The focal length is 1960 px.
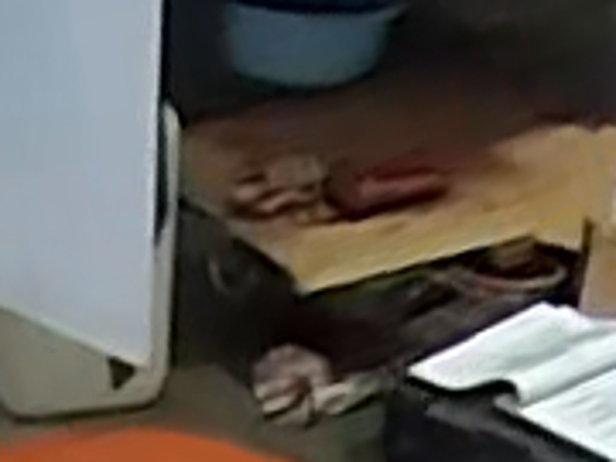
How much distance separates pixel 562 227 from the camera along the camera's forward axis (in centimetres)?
280.5

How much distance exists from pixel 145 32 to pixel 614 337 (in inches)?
38.92

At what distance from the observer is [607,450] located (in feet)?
7.257

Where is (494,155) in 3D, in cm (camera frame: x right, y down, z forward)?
(26.1, -10.6, 275.2)

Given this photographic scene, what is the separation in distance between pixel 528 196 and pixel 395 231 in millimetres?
252

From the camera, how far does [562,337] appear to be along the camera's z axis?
2.390 metres

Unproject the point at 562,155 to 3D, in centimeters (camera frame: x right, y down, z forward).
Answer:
(36.8, -11.0, 283.3)

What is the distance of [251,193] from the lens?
263.6 cm

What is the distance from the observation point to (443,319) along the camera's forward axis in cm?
252.5

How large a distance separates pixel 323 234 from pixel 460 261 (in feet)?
0.752

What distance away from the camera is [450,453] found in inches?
88.37

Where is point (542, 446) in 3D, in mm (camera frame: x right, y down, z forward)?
(264, 244, 2204)

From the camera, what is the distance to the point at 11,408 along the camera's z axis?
242.2cm

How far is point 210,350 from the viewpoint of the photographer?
2.492 metres

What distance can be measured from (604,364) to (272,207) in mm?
539

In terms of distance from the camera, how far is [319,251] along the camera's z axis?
8.236 ft
